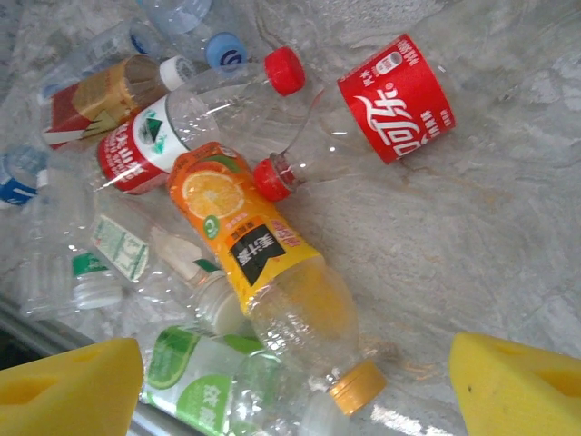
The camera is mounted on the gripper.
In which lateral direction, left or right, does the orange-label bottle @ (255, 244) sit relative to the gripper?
It's left for the orange-label bottle @ (255, 244).
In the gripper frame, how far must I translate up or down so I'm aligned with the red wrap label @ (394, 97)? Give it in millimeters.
The TCP, moving up or down in the gripper's own frame to center on the red wrap label @ (394, 97), needs to go 50 mm up.
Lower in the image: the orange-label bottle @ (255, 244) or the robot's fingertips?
In the image, the robot's fingertips appear lower than the orange-label bottle @ (255, 244).
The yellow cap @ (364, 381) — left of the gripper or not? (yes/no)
no
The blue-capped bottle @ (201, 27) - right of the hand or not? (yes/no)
no
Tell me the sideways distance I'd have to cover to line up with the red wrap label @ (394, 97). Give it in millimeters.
Close to 54 mm to the right.
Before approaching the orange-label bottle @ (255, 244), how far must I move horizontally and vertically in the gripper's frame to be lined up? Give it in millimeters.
Shift 23 mm to the left and 36 mm down.
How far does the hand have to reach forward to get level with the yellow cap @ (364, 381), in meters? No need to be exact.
The yellow cap @ (364, 381) is 0.06 m ahead.
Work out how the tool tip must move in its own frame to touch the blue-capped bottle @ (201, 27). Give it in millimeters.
The TCP reaches the blue-capped bottle @ (201, 27) after a tool-frame translation of 78 mm to the left, 91 mm up and 276 mm forward.
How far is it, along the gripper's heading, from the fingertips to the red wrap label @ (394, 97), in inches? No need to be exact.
That'd be 5 in.
